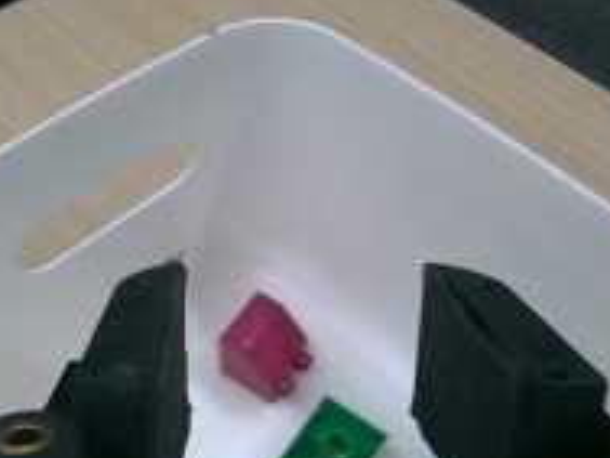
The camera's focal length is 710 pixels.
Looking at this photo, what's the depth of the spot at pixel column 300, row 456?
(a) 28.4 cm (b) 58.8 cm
a
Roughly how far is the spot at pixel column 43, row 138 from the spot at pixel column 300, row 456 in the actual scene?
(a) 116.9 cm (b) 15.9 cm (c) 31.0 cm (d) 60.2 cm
b
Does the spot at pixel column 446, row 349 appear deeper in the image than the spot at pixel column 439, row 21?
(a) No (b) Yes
a
